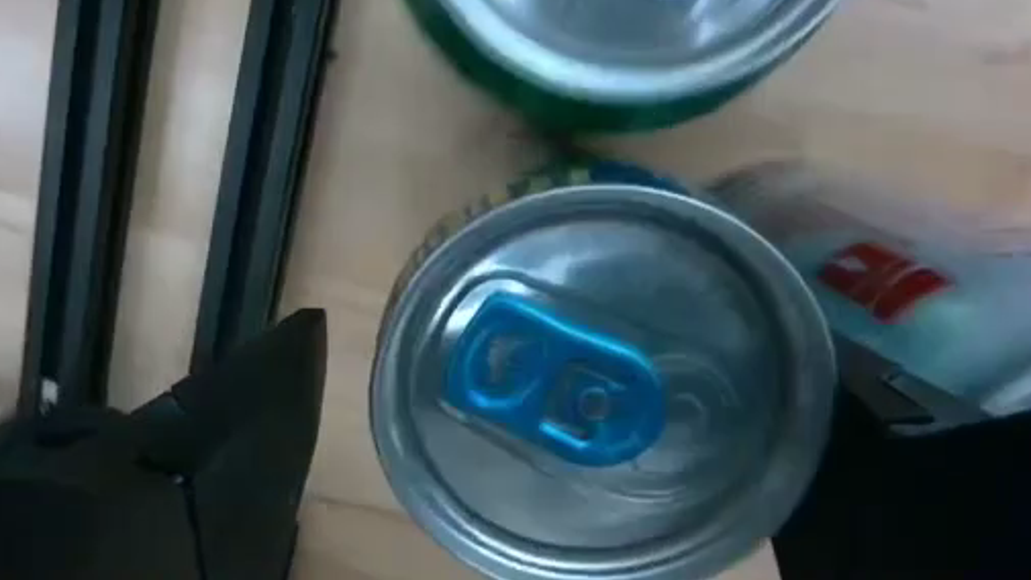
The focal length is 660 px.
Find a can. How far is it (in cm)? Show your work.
Pixel: (603, 380)
Endpoints: (372, 373), (833, 373)
Span in pixels = 833 - 372 = 461 px
Real span ~ 5.2 cm
Distance from the camera = focal length * real span / span in pixels = 660 * 5.2 / 461 = 7.4 cm
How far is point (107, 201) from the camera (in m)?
0.205
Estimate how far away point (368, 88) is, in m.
0.204
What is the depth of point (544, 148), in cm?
20.1
